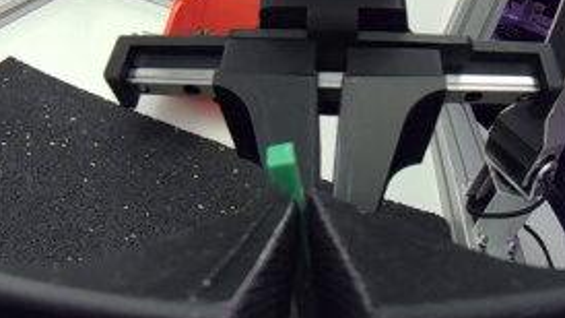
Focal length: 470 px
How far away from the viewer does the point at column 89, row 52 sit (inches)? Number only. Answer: 24.3
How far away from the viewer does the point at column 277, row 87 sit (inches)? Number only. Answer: 5.3
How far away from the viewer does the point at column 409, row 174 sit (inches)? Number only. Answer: 24.1
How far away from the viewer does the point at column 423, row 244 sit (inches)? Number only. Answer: 2.5
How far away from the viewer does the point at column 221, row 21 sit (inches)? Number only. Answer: 29.0
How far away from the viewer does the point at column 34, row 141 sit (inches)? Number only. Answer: 17.1
